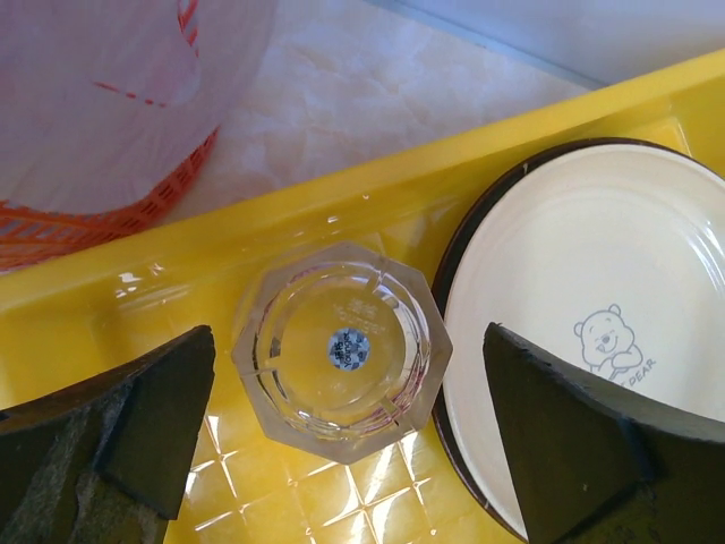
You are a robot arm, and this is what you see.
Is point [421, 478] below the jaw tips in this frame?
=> yes
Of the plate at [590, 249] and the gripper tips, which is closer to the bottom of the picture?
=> the gripper tips
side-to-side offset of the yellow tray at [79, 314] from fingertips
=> 0.110 m to the left
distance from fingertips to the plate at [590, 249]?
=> around 0.149 m
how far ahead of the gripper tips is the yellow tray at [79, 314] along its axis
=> around 0.022 m
